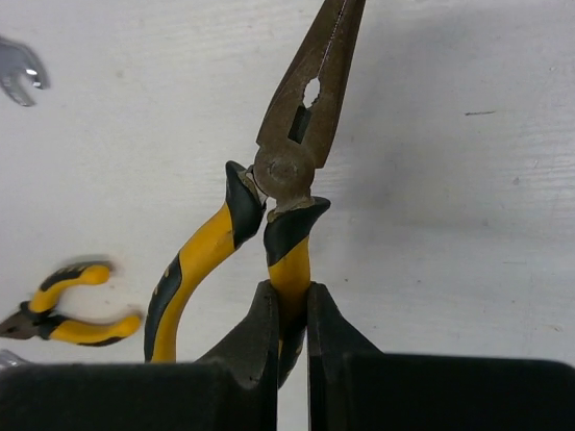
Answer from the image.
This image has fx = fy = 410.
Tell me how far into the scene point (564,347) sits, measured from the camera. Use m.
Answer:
About 0.170 meters.
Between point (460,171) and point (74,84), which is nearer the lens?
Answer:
Point (460,171).
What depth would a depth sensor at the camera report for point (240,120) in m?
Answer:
About 0.184 meters.
